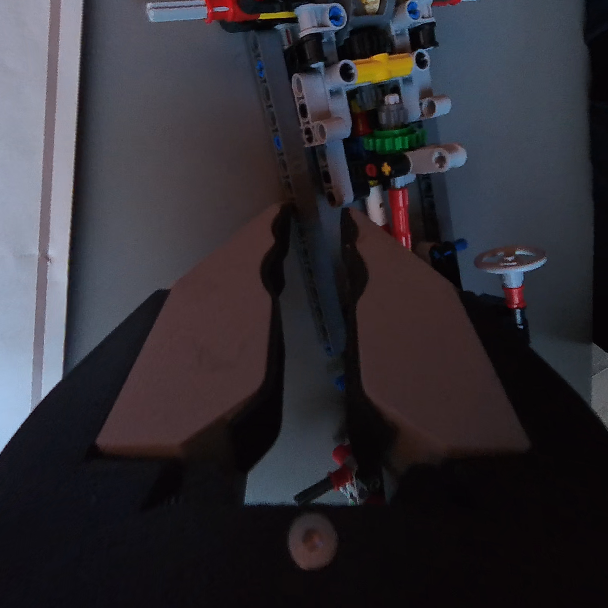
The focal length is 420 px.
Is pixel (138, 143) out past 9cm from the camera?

Yes.

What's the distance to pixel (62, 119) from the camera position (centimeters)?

Around 11.1cm.

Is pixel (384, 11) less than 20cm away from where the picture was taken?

Yes.

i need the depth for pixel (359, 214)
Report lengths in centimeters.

Around 12.1cm.

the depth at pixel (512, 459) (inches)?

Around 2.6in.

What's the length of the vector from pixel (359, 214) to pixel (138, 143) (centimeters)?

Around 7.1cm.

